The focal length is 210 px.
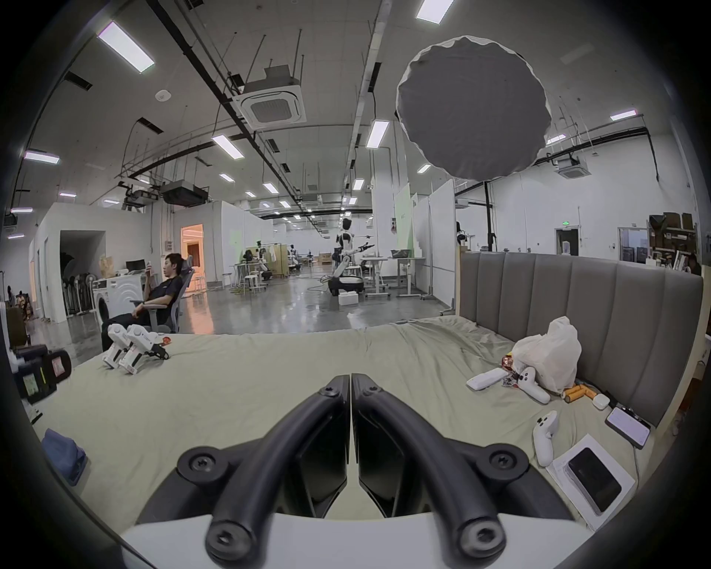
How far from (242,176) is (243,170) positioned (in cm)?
24.6

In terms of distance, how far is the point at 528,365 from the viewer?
432mm

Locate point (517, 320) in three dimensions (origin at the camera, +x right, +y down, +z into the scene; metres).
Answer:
(0.614, 0.133, 0.639)

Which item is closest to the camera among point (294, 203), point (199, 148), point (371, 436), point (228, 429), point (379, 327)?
point (371, 436)

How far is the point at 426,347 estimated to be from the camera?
2.476ft

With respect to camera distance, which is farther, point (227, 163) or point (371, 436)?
point (227, 163)

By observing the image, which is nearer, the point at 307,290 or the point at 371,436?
the point at 371,436

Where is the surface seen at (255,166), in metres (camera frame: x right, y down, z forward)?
(-3.420, -4.062, 5.928)

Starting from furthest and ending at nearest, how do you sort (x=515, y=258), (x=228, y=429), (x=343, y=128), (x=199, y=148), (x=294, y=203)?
1. (x=294, y=203)
2. (x=343, y=128)
3. (x=199, y=148)
4. (x=515, y=258)
5. (x=228, y=429)

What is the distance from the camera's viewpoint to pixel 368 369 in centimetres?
63.9

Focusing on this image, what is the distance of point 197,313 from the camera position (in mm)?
3369

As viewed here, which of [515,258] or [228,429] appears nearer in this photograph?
[228,429]

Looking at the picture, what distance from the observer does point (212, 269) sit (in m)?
5.87

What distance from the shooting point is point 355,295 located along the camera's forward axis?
3.49m

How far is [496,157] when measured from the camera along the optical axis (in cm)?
82.7

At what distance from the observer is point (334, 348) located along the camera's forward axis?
2.673ft

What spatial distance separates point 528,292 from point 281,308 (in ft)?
11.77

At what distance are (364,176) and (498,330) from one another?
7.04 meters

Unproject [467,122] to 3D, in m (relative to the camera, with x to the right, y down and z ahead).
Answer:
(0.568, -0.829, 0.761)

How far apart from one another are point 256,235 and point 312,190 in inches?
110.24

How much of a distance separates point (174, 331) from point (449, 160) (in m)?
2.42

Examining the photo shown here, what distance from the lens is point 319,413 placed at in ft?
0.22

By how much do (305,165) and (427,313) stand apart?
6.81m
